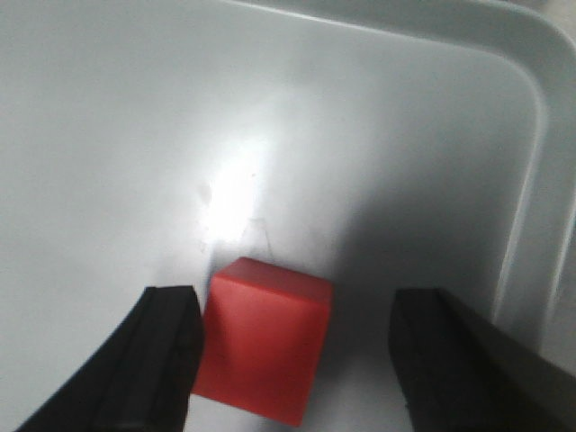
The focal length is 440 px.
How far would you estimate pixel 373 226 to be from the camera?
0.535 ft

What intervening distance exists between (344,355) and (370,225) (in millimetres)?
48

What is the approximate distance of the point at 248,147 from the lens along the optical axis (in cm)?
16.6

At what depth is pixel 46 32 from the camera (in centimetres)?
17.3

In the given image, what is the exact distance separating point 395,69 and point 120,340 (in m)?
0.127

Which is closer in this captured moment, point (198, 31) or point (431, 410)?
point (431, 410)

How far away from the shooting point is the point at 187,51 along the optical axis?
0.551ft

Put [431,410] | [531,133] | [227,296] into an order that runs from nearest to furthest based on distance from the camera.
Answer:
[431,410] < [227,296] < [531,133]

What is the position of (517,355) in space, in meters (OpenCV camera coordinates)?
(0.041, 0.028, 0.081)

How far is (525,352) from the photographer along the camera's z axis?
82 mm

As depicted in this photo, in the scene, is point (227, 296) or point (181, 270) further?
point (181, 270)

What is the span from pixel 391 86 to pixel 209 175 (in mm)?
75

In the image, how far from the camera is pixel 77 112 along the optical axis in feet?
0.567

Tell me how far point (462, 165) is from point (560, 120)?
0.109 ft

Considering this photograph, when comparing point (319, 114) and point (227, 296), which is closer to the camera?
point (227, 296)

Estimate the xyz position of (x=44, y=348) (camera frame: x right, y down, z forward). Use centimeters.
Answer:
(-9.6, 5.9, 17.7)

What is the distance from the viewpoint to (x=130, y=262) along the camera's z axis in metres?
0.172

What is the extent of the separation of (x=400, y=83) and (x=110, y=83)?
0.108 metres

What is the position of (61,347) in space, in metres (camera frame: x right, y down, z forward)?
(-0.089, 0.058, 0.176)

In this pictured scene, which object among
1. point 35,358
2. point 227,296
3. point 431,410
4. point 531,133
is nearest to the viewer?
point 431,410

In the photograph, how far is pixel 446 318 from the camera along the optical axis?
0.328 ft

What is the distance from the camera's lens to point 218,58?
0.167 meters
